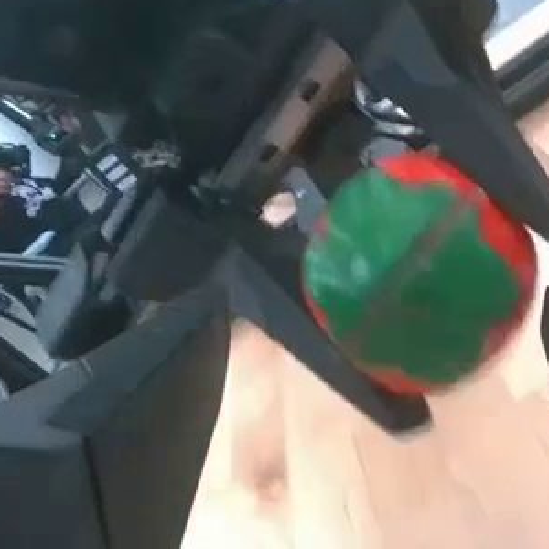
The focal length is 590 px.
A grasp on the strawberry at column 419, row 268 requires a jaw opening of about 4.0 centimeters.
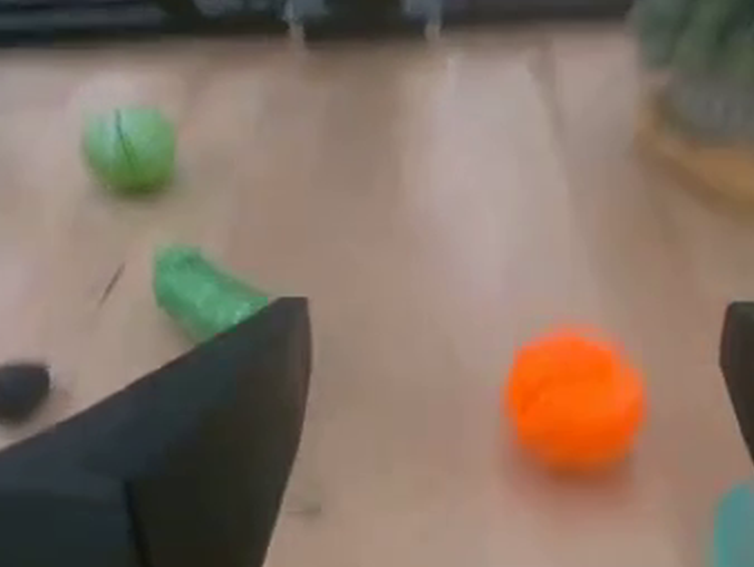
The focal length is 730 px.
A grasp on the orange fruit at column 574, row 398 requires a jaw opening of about 5.0 centimeters.
